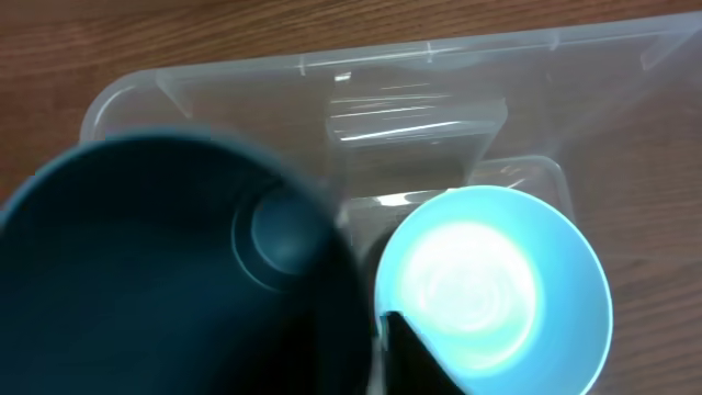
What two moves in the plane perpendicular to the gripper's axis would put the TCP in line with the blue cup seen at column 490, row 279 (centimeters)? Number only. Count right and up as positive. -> 8.4, -6.5
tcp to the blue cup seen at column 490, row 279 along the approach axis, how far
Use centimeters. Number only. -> 9.9
